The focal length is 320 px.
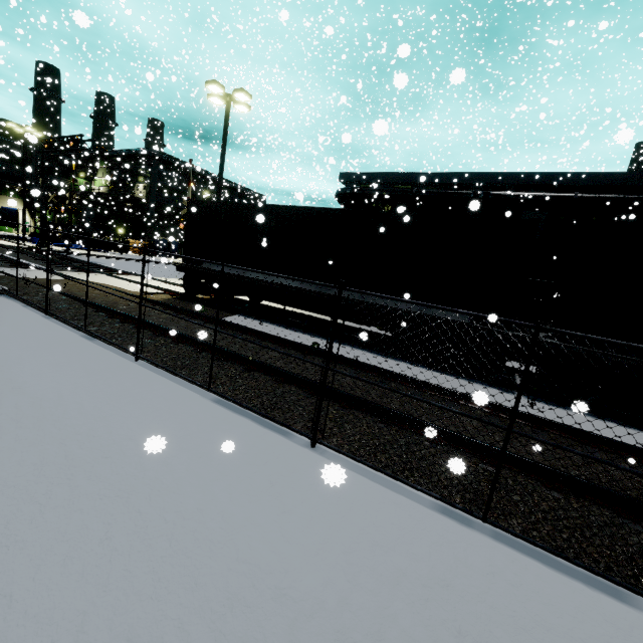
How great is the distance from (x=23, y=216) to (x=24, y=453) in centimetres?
3628

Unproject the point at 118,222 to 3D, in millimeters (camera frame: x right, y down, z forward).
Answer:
(-27844, -13544, 44000)

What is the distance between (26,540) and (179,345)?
483 centimetres

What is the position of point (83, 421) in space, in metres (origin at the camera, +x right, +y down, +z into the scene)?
(-2.95, 1.24, 3.99)

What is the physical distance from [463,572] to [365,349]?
708cm

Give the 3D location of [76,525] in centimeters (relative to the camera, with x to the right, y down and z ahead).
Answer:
(-205, 171, 270)

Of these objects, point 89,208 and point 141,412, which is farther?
point 89,208

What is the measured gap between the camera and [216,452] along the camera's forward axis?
12.6 feet

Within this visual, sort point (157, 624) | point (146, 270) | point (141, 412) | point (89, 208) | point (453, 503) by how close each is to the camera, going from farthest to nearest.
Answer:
1. point (89, 208)
2. point (146, 270)
3. point (141, 412)
4. point (453, 503)
5. point (157, 624)

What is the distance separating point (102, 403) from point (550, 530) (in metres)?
5.66

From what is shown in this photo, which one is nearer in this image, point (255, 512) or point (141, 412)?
point (255, 512)

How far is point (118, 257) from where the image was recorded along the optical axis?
32.1 m

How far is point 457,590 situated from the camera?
2580 mm

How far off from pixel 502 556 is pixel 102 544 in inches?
138

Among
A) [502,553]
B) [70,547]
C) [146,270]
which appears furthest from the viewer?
[146,270]

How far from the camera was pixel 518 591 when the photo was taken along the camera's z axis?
265cm

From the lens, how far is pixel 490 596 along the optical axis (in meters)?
2.58

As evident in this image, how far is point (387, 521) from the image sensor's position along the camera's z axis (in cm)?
317

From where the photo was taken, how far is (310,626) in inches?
84.5

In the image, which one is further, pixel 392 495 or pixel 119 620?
pixel 392 495

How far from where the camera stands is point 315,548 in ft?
9.03

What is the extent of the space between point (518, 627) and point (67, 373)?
650 centimetres

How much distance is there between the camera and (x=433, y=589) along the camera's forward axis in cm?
256
